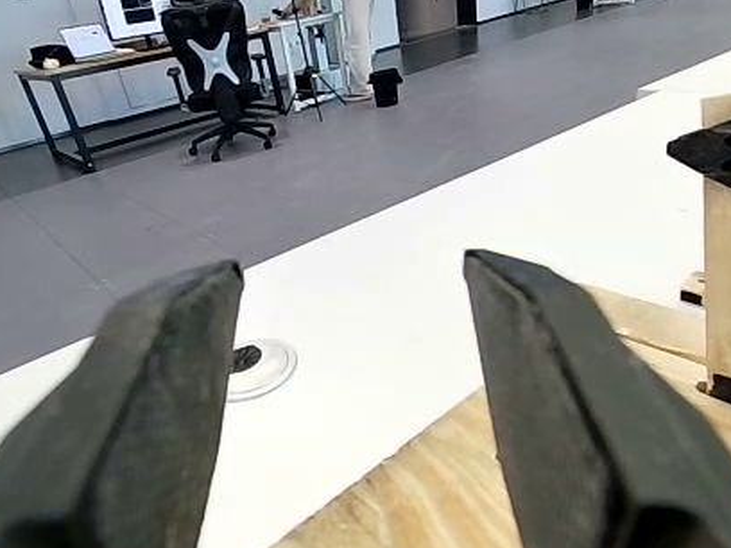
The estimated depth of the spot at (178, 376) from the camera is 7.0cm.
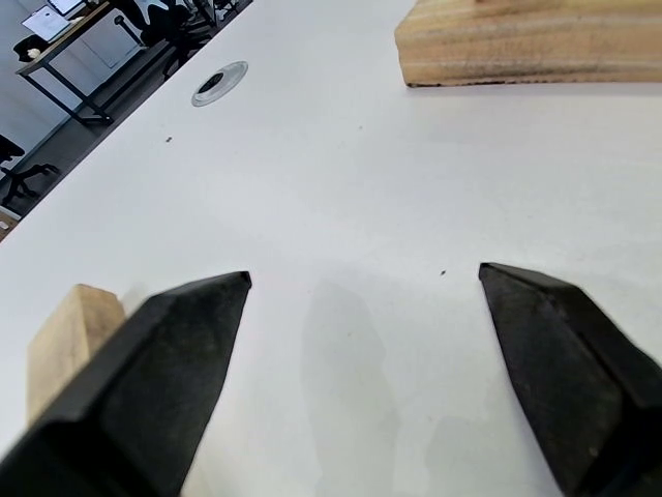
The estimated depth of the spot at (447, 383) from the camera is 10.0cm.
